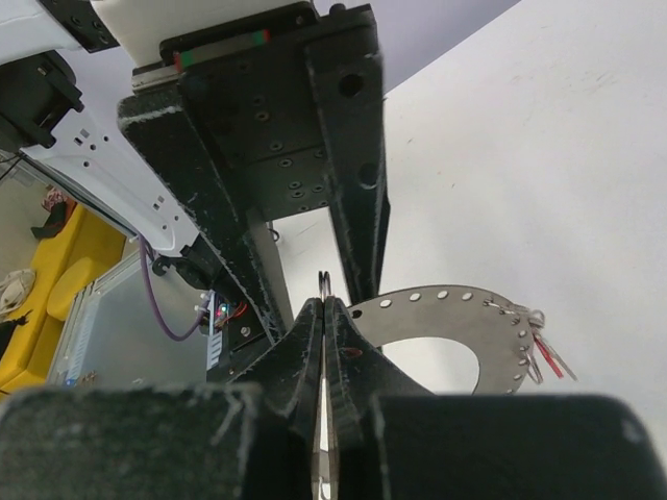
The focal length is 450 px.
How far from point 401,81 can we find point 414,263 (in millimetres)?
444

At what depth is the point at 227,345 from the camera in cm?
62.5

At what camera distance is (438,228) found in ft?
1.75

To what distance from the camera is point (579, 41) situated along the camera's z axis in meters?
0.58

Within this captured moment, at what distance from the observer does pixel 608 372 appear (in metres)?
0.35

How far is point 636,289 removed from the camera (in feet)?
1.22

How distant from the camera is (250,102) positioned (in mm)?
143

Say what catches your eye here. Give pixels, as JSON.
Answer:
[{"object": "red key", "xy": [546, 356]}]

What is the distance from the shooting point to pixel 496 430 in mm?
31

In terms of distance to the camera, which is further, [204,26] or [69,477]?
[204,26]

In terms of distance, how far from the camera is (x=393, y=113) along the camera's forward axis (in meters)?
0.73

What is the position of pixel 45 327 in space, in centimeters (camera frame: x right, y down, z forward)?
(-153.6, 41.4, 235.8)

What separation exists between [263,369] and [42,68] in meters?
0.45

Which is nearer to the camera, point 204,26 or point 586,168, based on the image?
point 204,26

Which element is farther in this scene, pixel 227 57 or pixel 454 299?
pixel 454 299

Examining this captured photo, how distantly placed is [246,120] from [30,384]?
261.1 centimetres

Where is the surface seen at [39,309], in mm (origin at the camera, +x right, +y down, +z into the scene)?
(-1596, 325, 2399)
